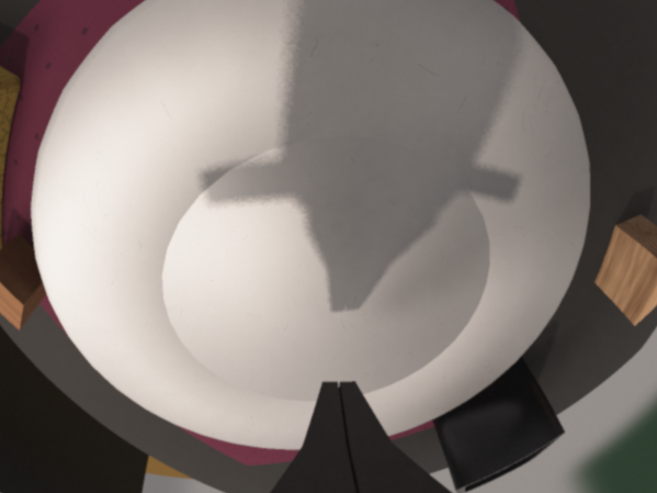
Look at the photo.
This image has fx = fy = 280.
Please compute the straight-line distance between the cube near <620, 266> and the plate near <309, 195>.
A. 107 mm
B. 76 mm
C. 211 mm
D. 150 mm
C
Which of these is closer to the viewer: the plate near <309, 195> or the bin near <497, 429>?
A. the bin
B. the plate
B
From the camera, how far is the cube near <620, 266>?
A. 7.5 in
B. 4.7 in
B
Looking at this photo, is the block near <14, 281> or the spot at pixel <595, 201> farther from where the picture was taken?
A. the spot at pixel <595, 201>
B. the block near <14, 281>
A
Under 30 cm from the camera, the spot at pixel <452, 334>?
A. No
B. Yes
B
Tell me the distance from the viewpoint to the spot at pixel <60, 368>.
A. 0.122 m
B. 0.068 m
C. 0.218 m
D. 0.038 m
A
